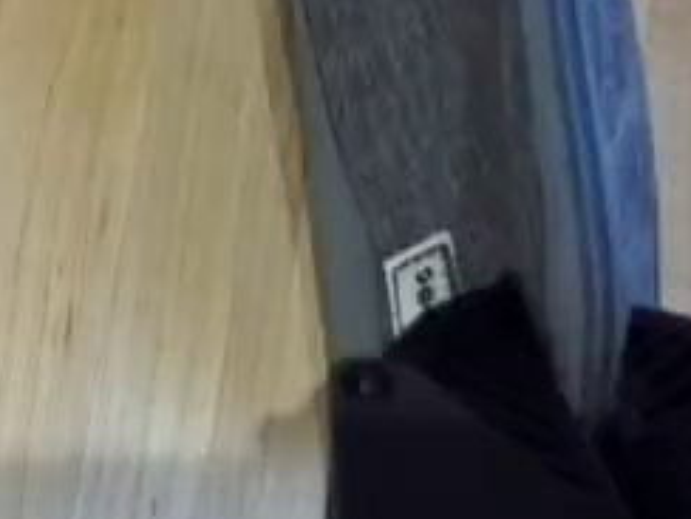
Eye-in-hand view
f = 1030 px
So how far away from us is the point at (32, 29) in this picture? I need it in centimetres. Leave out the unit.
29.0
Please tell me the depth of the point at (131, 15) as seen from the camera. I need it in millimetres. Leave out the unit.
293
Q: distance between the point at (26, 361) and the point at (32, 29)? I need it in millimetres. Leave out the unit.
95
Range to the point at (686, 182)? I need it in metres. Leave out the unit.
0.292
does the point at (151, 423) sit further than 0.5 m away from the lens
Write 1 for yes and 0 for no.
0
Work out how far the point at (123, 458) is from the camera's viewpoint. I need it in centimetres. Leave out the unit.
25.7
